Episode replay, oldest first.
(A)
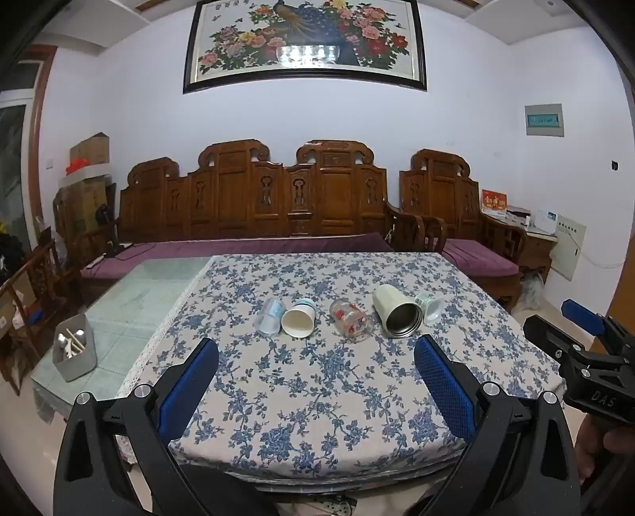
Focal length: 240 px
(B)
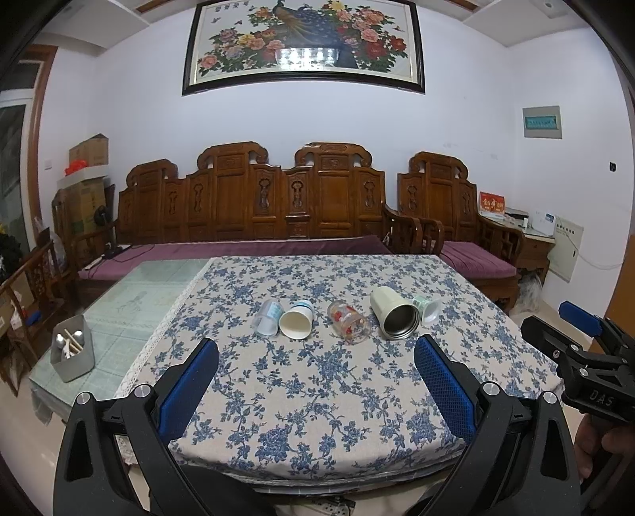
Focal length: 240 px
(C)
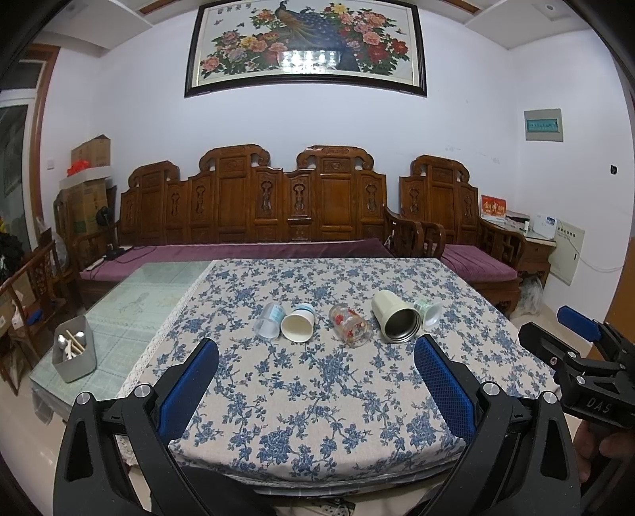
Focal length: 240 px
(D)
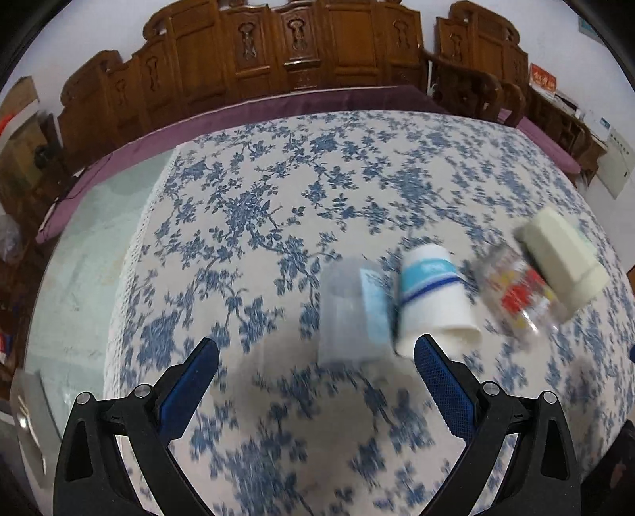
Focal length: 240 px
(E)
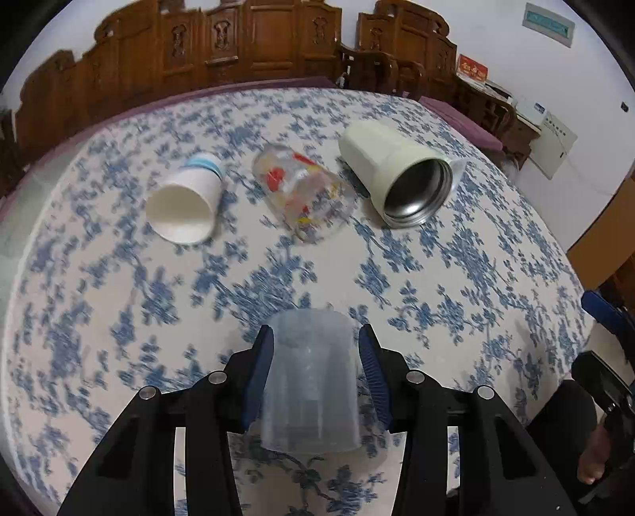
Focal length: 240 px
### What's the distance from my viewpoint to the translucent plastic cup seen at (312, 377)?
Approximately 14.1 centimeters.

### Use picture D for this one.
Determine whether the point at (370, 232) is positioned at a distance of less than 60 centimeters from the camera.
Yes.

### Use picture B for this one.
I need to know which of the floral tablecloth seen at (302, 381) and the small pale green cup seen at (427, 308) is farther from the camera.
The small pale green cup.

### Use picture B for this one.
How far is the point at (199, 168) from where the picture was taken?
Approximately 149.3 centimeters.

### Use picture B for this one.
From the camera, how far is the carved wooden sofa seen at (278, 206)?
Approximately 157.6 centimeters.

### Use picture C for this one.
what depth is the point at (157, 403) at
Approximately 6.2 centimeters.

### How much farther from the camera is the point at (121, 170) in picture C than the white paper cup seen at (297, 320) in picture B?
94.8 centimeters.

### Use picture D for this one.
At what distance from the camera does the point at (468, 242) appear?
Approximately 25.9 centimeters.

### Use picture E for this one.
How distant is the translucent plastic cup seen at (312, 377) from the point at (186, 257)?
Approximately 15.9 centimeters.

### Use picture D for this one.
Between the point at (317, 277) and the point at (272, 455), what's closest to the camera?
The point at (272, 455).

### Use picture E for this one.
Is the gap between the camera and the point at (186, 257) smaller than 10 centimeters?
No.

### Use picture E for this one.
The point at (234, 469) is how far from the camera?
Approximately 11.9 centimeters.

